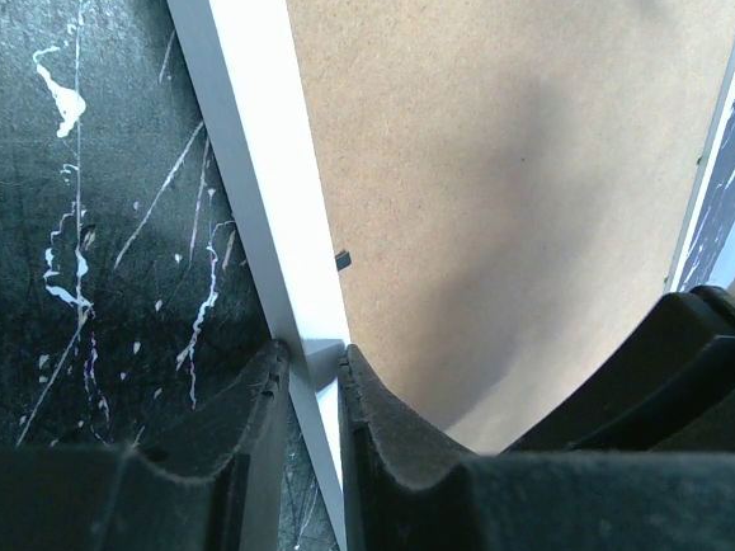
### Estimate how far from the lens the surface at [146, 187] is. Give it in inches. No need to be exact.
~4 in

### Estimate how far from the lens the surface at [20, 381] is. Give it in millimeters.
~98 mm

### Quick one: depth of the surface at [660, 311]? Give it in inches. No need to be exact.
~7 in

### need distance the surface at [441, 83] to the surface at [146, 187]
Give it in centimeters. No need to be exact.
~8 cm

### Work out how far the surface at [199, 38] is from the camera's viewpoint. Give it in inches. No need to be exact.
~4 in

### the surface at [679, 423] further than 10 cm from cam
yes

